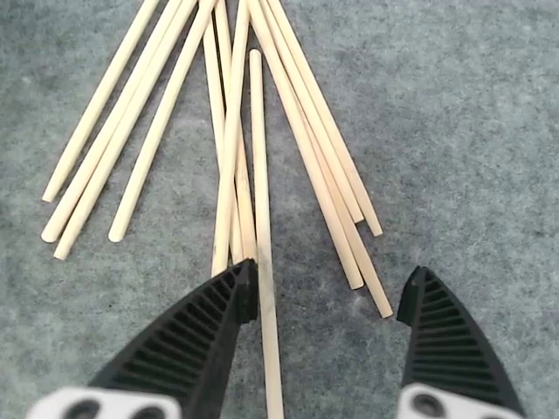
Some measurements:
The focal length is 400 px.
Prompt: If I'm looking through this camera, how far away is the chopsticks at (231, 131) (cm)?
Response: 17.1

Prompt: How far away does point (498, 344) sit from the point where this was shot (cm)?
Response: 15.6

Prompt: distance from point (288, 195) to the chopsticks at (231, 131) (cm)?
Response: 3.8

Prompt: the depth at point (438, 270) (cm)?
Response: 16.4

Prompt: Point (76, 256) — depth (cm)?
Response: 16.0

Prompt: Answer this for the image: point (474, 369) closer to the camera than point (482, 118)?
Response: Yep.

